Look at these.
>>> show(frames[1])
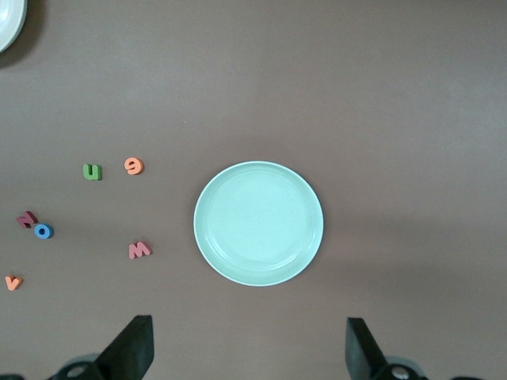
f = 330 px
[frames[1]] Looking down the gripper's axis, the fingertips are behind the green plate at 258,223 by 36 cm.
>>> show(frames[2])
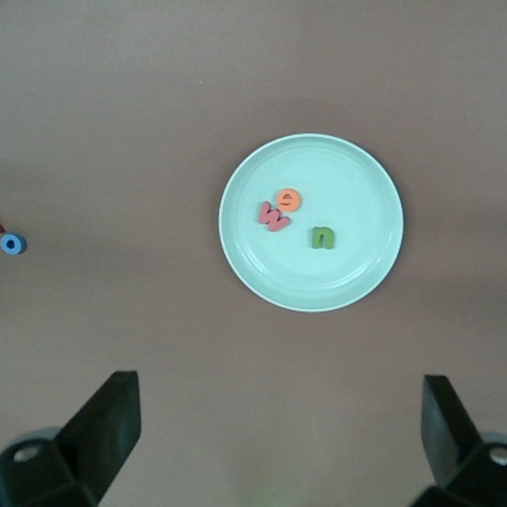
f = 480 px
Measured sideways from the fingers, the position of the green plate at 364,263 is 7 cm right.
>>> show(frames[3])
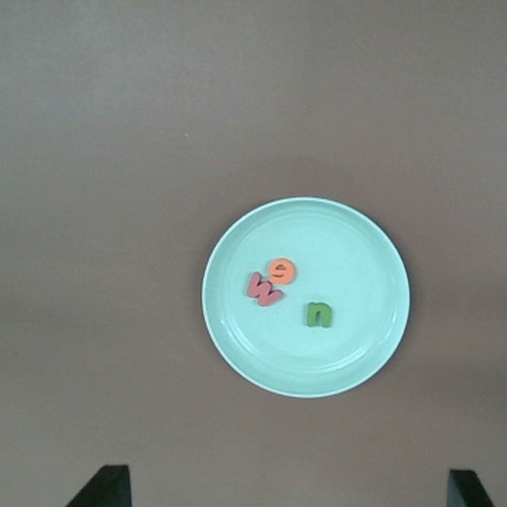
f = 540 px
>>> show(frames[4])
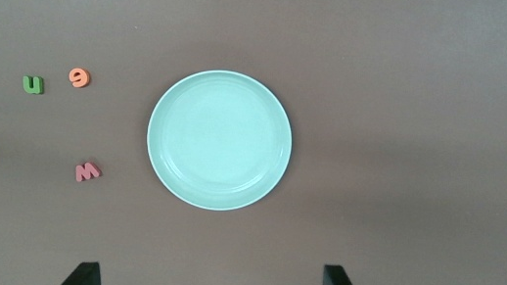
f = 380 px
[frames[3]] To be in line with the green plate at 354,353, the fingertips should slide 4 cm right.
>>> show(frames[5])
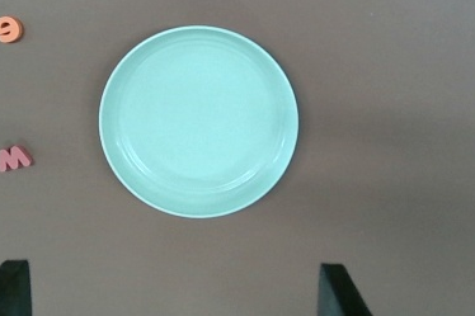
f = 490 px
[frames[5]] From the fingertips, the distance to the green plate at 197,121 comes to 35 cm.
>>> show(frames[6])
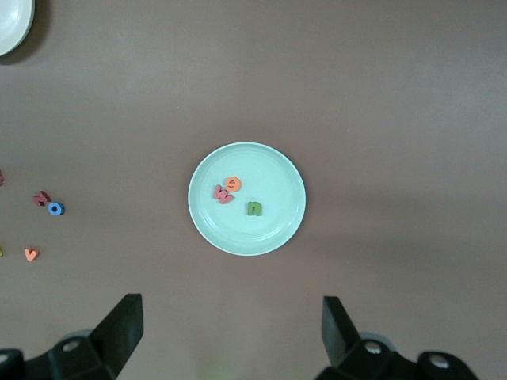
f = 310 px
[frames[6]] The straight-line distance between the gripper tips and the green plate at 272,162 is 37 cm.
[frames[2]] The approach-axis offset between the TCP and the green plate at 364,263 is 38 cm.
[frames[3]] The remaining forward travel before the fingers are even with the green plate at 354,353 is 38 cm.
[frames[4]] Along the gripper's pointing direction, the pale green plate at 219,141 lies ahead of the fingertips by 38 cm.
